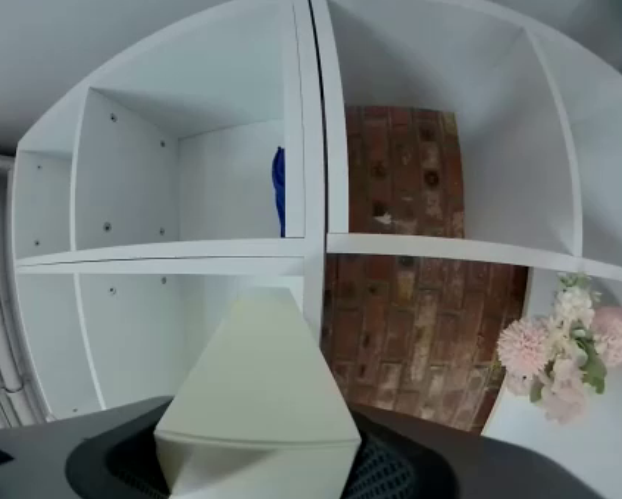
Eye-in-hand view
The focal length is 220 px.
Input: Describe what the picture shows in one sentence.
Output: A gripper holds a cream-coloured, tapering object in front of white cube shelving, with a brick wall visible behind and pink and white flowers on the right.
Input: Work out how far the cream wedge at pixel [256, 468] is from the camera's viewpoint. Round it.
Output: It's roughly 4 cm from the lens.
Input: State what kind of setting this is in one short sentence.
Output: It is an indoor space with white shelving units near a brick wall.
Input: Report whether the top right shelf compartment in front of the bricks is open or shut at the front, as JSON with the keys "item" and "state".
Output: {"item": "top right shelf compartment", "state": "open"}
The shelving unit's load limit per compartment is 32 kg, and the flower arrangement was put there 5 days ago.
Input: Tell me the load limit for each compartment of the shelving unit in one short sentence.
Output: Each compartment of the shelving unit has a load limit of 32 kg.
